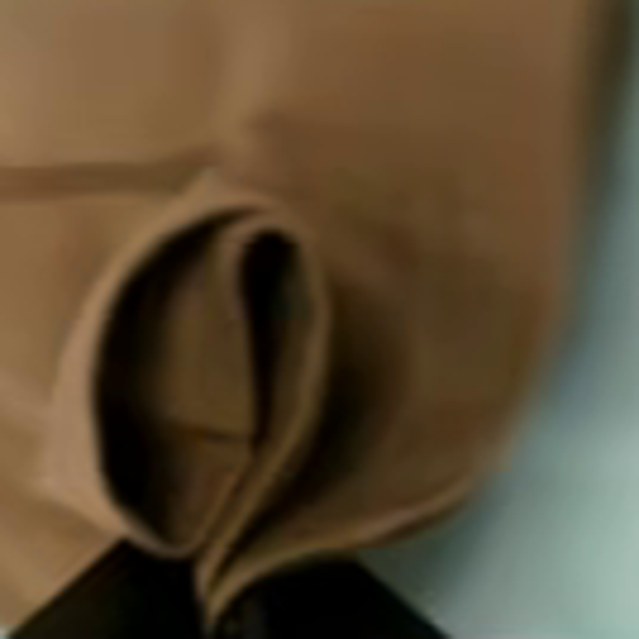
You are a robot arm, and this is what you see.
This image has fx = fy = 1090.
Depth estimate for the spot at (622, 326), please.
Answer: 6.4 inches
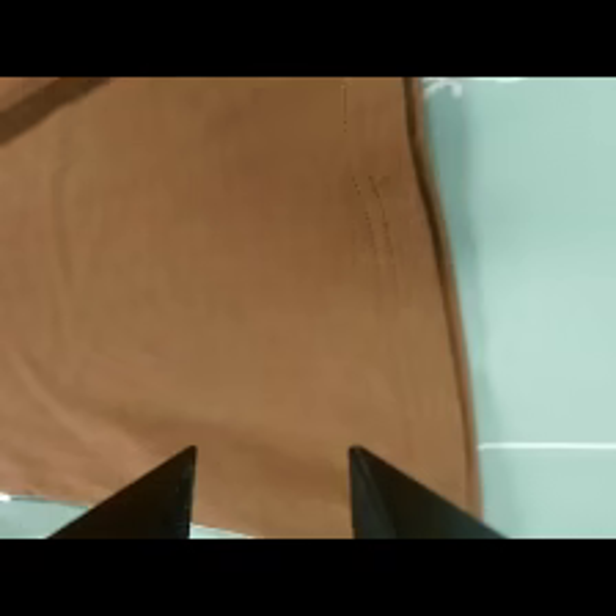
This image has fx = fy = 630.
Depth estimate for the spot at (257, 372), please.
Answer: 10.3 inches
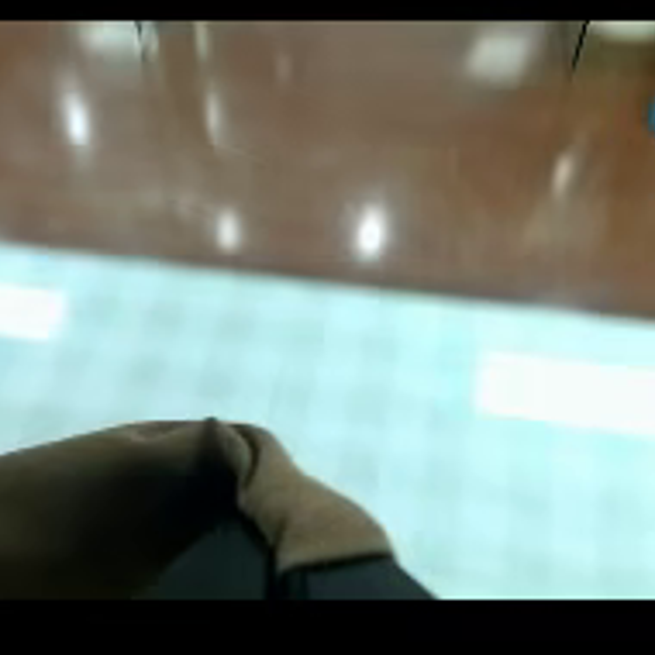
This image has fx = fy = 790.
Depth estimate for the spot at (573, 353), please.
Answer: 32.2 inches
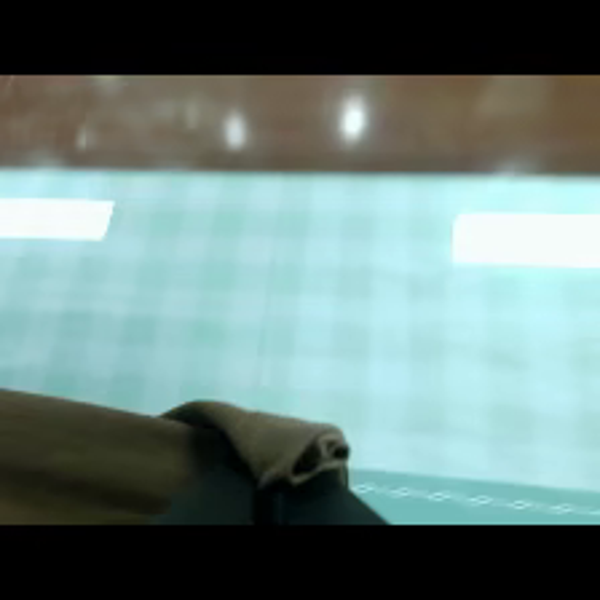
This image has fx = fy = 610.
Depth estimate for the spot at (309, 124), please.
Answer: 32.1 inches
